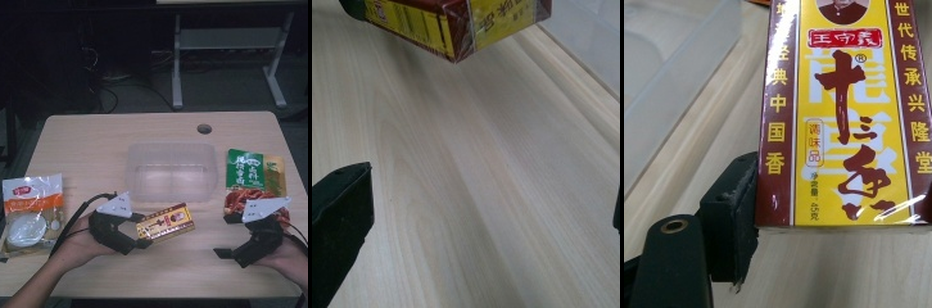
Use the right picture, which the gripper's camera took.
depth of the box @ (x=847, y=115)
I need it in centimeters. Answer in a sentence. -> From the viewpoint of this photo, the box @ (x=847, y=115) is 8.2 centimeters away.
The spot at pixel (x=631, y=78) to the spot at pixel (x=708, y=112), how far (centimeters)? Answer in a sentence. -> The distance separating the spot at pixel (x=631, y=78) and the spot at pixel (x=708, y=112) is roughly 7.2 centimeters.
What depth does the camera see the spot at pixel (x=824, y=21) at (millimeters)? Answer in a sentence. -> In camera coordinates, the spot at pixel (x=824, y=21) has a depth of 98 millimeters.
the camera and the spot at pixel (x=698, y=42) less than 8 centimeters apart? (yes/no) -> No.
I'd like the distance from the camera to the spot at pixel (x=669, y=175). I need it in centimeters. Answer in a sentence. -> Measured from the camera, the spot at pixel (x=669, y=175) is 19.1 centimeters away.
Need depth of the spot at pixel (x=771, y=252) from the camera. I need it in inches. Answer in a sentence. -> The estimated depth of the spot at pixel (x=771, y=252) from the camera is 6.4 inches.
